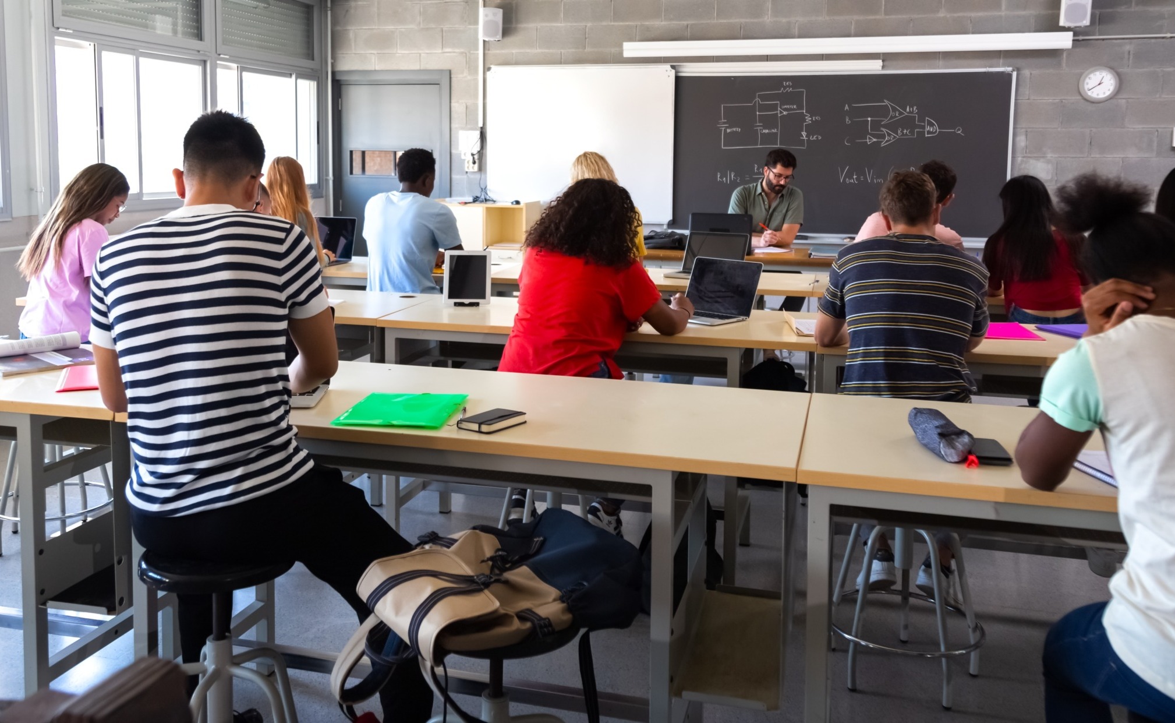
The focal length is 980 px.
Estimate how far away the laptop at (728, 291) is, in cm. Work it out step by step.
Edge pixels: (686, 290), (756, 290)
Real size ≈ 25.5 cm
Size in pixels = 756 − 686 = 70 px
Distance from the camera = focal length × real size / size in pixels = 980 × 25.5 / 70 = 357.0 cm
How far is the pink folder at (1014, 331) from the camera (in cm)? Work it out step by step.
Edge pixels: (984, 337), (1044, 339)
Real size ≈ 20.0 cm
Size in pixels = √((1044 − 984)² + (339 − 337)²) = 60 px
Distance from the camera = focal length × real size / size in pixels = 980 × 20.0 / 60 = 326.7 cm
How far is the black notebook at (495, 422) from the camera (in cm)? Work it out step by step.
Edge pixels: (460, 429), (524, 412)
Real size ≈ 13.3 cm
Size in pixels = √((524 − 460)² + (429 − 412)²) = 66 px
Distance from the camera = focal length × real size / size in pixels = 980 × 13.3 / 66 = 197.5 cm
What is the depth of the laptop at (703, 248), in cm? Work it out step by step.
Edge pixels: (665, 275), (749, 236)
Real size ≈ 40.8 cm
Size in pixels = √((749 − 665)² + (275 − 236)²) = 93 px
Distance from the camera = focal length × real size / size in pixels = 980 × 40.8 / 93 = 429.9 cm
